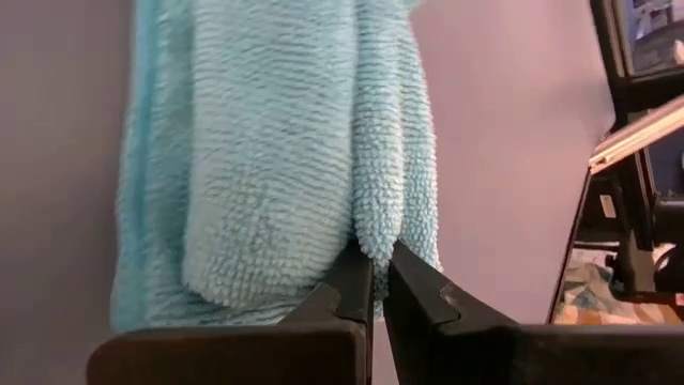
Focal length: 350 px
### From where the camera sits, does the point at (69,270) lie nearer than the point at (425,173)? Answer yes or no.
yes

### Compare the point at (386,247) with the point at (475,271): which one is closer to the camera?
the point at (386,247)

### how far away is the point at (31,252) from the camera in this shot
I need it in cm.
about 7.7 cm

